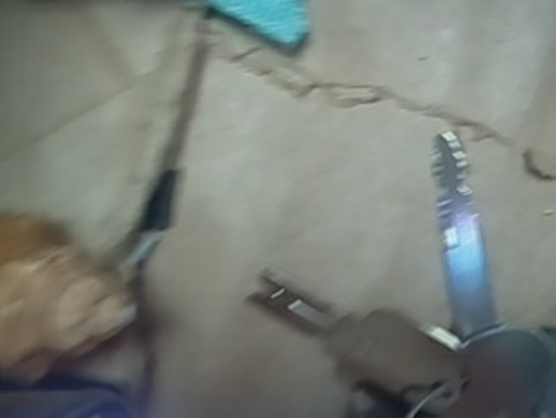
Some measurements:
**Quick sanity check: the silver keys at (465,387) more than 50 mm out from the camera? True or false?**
True.

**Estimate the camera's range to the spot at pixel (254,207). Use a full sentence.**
From the viewpoint of this photo, the spot at pixel (254,207) is 139 mm away.

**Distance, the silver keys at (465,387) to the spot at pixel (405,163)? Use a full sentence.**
The actual distance between the silver keys at (465,387) and the spot at pixel (405,163) is close to 53 mm.

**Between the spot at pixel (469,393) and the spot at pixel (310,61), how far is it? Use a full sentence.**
Going straight from the spot at pixel (310,61) to the spot at pixel (469,393) covers 83 mm.

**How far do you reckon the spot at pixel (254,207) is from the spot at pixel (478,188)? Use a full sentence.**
A string stretched from the spot at pixel (254,207) to the spot at pixel (478,188) would measure 52 mm.

